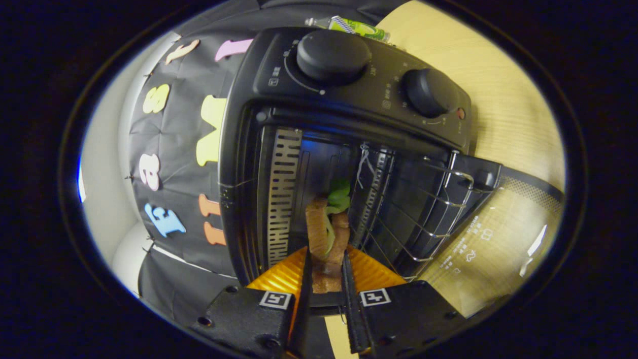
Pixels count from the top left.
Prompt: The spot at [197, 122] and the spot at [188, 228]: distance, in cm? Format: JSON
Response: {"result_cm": 62.4}

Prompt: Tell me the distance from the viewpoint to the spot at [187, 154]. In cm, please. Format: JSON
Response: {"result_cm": 55.3}

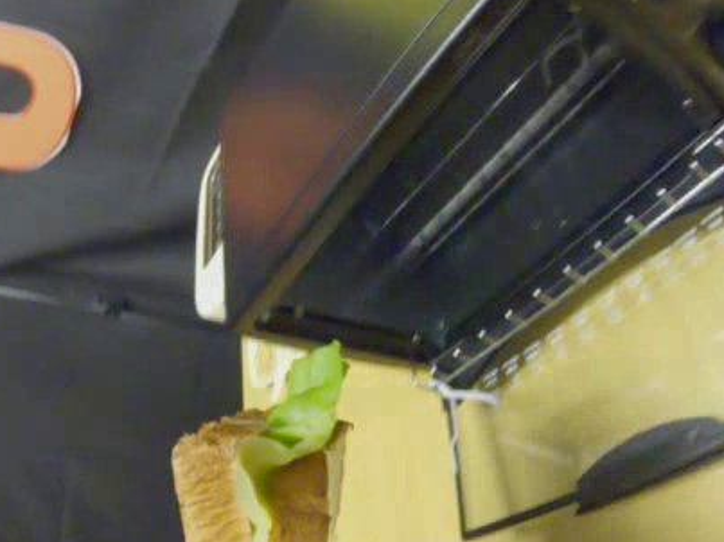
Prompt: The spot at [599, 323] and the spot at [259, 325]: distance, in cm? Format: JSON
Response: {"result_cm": 20.5}

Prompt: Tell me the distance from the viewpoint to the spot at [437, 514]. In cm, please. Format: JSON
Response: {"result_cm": 40.3}

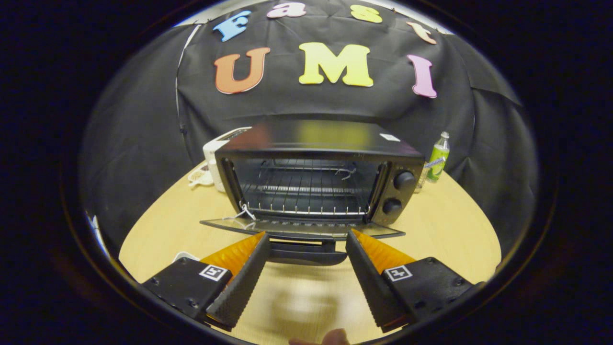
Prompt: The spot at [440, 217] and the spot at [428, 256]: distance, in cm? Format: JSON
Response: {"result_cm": 13.9}

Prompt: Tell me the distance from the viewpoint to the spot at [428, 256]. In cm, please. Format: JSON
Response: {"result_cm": 18.1}

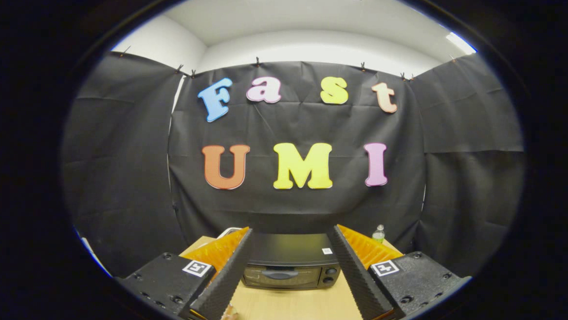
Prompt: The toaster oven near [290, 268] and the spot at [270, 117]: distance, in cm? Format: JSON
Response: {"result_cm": 86.3}

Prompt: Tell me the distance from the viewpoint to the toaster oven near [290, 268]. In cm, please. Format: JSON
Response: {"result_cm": 34.3}

